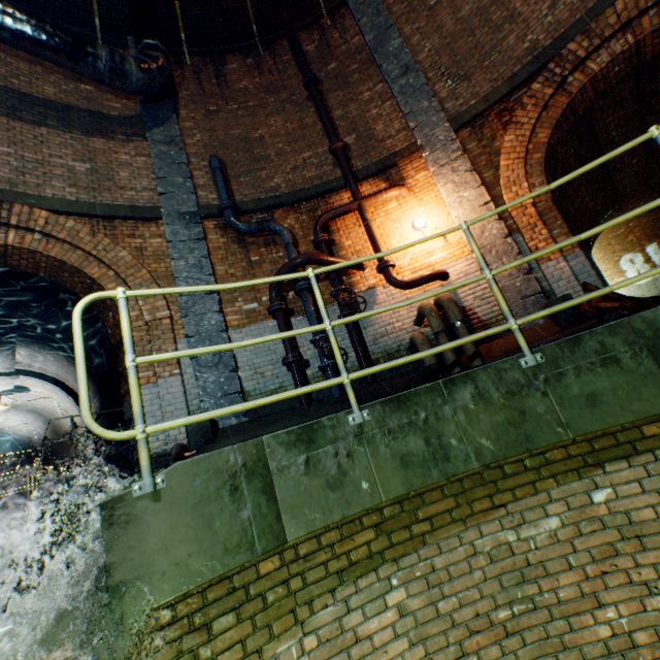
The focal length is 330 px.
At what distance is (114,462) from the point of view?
7832 mm

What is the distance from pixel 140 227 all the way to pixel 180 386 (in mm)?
3232

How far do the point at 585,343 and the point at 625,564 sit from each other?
1663 millimetres

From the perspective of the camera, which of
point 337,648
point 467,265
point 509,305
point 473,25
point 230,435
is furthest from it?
point 473,25

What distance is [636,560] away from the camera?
2443 millimetres

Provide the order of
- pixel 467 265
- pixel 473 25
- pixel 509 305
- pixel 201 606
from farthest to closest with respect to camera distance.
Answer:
pixel 473 25
pixel 467 265
pixel 509 305
pixel 201 606

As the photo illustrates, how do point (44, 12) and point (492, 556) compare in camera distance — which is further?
point (44, 12)

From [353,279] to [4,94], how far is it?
23.5 feet

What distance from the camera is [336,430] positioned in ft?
8.13

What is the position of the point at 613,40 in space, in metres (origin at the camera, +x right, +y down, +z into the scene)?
(4.54, -4.64, 5.30)

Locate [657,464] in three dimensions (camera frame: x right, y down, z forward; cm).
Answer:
(248, 102, 250)

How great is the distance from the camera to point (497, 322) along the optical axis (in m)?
5.91

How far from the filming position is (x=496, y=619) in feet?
8.10

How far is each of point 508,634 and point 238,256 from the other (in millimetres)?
6503

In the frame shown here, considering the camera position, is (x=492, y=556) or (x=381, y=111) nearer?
(x=492, y=556)

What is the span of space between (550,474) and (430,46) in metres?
8.64

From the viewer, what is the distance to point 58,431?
47.9 feet

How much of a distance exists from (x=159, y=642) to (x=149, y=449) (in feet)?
3.74

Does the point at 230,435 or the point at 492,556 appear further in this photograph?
the point at 230,435

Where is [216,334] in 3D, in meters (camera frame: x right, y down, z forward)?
(-2.00, 0.08, 5.80)

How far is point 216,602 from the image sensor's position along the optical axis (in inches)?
84.4

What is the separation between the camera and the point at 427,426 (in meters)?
2.55

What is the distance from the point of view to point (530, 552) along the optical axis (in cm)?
257
